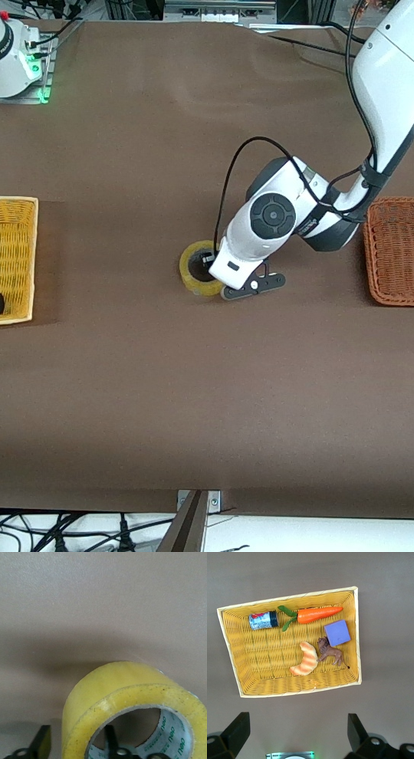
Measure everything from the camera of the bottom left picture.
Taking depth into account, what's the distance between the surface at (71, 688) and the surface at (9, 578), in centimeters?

Close to 9.3 cm.

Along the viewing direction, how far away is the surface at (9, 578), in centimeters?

Looks like 13.0 cm.

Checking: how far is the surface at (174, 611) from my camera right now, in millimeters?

162 mm from the camera.

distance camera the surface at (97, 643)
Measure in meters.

It's 0.155 m away.

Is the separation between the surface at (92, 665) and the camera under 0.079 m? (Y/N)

N

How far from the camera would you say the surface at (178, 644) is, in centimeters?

Approximately 17.0 cm.

